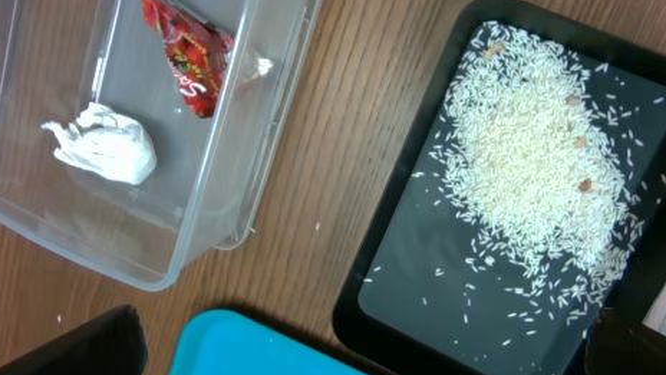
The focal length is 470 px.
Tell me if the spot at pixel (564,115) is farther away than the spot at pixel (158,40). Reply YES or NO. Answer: NO
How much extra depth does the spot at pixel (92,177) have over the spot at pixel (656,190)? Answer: 5.1 in
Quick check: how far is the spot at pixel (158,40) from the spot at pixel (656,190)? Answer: 15.9 in
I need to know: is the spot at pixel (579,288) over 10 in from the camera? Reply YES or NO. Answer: YES
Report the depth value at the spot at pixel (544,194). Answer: 13.0 in
